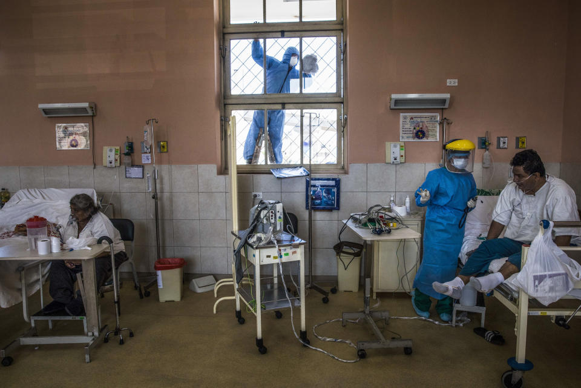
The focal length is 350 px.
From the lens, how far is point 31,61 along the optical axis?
12.5 feet

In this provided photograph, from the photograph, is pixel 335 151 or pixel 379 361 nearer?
pixel 379 361

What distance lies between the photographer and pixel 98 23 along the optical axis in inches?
148

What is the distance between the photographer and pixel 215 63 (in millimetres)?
3713

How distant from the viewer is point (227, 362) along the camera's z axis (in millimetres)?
2334

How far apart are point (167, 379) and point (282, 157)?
8.08ft

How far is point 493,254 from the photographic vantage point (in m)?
2.44

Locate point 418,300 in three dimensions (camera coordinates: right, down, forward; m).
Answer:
(1.08, 0.90, 2.96)

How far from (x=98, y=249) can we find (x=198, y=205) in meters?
1.44

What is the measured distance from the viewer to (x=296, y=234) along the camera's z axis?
3660 millimetres

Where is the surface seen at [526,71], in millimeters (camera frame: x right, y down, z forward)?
(2348, -1220, 3502)

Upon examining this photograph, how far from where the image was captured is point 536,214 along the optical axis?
2531 mm

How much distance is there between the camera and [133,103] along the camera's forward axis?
3.78m

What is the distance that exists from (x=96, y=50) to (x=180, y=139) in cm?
132

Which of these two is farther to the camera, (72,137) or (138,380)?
(72,137)

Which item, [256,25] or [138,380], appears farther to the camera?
[256,25]

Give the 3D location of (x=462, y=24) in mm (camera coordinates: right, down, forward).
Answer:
(1710, -1685, 3504)

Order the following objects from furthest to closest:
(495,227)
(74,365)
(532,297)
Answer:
(495,227) > (74,365) > (532,297)

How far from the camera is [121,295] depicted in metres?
3.48

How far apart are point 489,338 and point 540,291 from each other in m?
0.82

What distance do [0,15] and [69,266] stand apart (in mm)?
3126

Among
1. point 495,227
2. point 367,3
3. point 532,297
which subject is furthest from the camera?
point 367,3

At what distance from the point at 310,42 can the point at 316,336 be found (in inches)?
118
